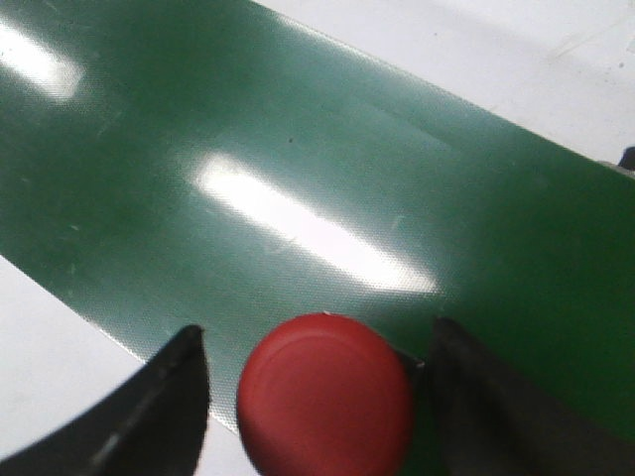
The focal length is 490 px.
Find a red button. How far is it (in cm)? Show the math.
Location: (324, 394)
Endpoints: (237, 394), (411, 394)
Apparent size = 411 − 237 = 174 px
Actual size ≈ 4.0 cm
Distance from the camera = focal length × actual size ÷ apparent size = 490 × 4.0 ÷ 174 = 11.3 cm
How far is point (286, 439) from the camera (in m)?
0.11
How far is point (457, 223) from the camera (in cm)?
17.6
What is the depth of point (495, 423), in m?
0.08
